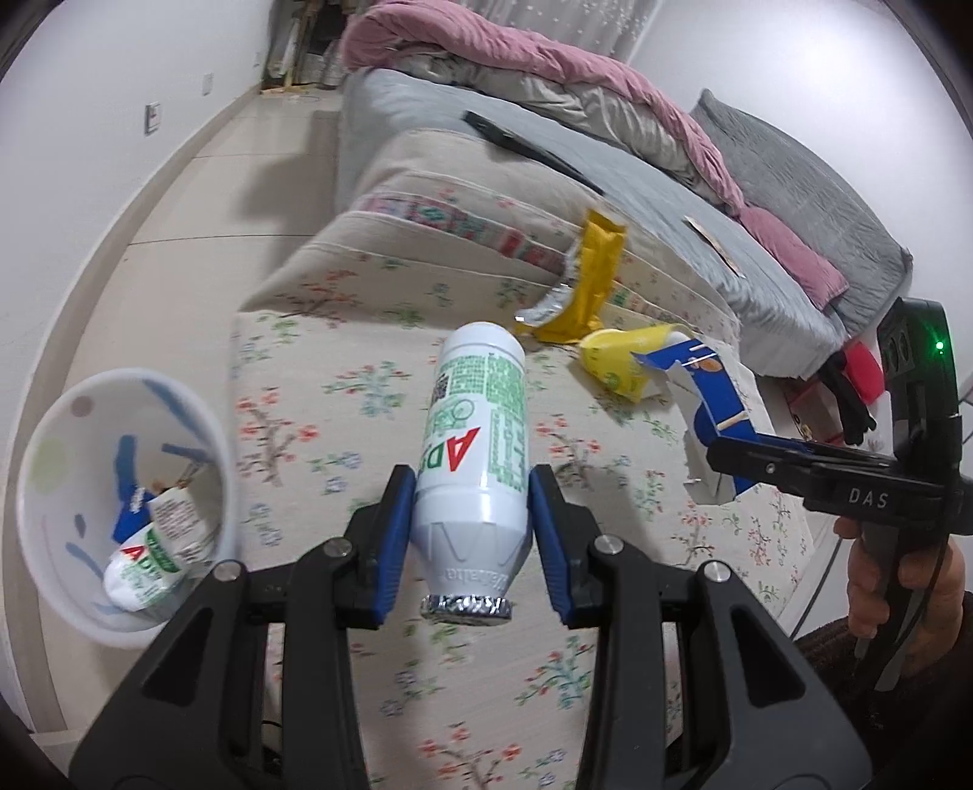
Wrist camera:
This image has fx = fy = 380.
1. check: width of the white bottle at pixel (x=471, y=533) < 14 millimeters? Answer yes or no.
No
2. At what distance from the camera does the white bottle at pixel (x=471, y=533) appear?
I'd say 0.095 meters.
